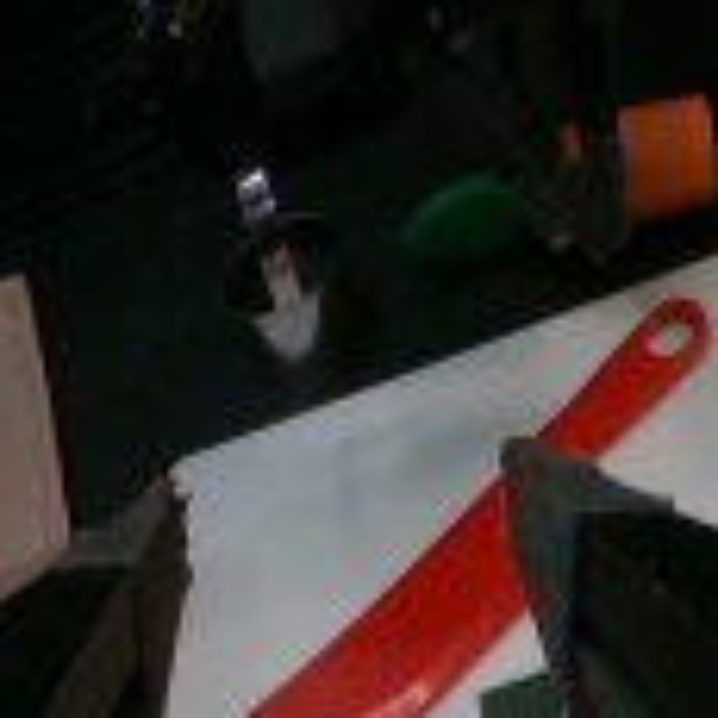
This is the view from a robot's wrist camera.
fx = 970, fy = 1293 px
Is the point at (x=246, y=346) or is the point at (x=689, y=689) the farther one from the camera?
Answer: point at (x=246, y=346)
Is the point at (x=365, y=452) or is the point at (x=315, y=109) the farther one from the camera?
Answer: point at (x=315, y=109)
Is the point at (x=558, y=365) or is the point at (x=346, y=234) the farther one from the camera?
Answer: point at (x=346, y=234)
From the viewpoint of this shot, is the point at (x=652, y=65) under 0.3 meters away? Return a boolean.
Answer: False
